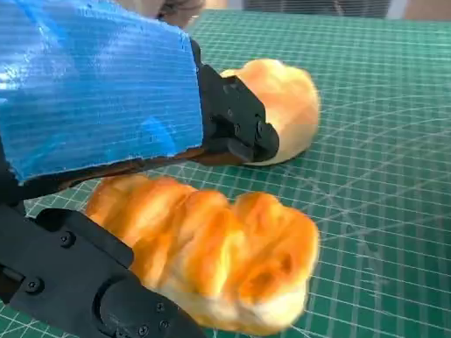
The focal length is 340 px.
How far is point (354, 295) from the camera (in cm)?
16.1
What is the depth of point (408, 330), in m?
0.148
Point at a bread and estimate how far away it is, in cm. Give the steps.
Pixel: (288, 94)
Edges: (261, 59), (294, 157)
Apparent span = sqrt((294 - 261)**2 + (157 - 59)**2) = 103 px
True span ~ 6.5 cm
Distance from the camera = focal length * true span / apparent span = 340 * 6.5 / 103 = 21.5 cm
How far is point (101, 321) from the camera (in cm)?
8.6
